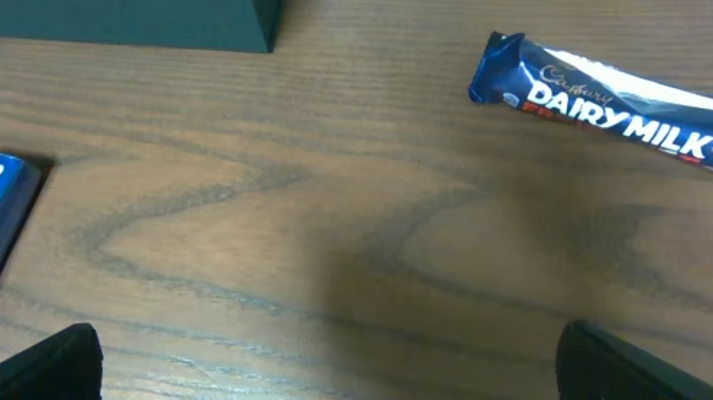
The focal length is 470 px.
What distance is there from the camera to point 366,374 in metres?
0.19

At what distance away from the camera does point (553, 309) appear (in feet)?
0.66

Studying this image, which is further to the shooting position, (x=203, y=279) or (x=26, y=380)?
(x=203, y=279)

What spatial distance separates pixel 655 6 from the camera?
0.837 feet

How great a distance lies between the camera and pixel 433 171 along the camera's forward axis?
0.22 m

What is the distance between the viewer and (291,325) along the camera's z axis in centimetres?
20.0

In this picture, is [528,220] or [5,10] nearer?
[528,220]

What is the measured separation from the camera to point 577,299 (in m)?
0.20

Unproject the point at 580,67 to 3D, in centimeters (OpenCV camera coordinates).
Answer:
(10.5, -6.3, 22.6)

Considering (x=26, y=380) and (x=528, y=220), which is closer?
(x=26, y=380)

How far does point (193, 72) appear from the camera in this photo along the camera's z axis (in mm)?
247

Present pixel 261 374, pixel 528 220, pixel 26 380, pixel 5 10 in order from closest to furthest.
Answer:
pixel 26 380 → pixel 261 374 → pixel 528 220 → pixel 5 10

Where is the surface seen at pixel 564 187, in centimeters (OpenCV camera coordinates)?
(9.4, -0.6, 22.0)

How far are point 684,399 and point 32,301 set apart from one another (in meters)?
0.24

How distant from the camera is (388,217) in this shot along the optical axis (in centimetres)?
21.7

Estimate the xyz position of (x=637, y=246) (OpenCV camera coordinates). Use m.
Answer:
(0.120, 0.020, 0.210)

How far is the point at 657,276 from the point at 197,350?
0.20 metres

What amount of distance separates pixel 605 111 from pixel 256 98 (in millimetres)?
162

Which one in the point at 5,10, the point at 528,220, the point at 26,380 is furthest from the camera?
the point at 5,10

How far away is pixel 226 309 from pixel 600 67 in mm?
207

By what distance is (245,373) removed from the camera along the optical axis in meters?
0.19

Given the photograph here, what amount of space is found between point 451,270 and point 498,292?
0.02 meters

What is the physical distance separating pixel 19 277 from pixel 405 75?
0.21 meters
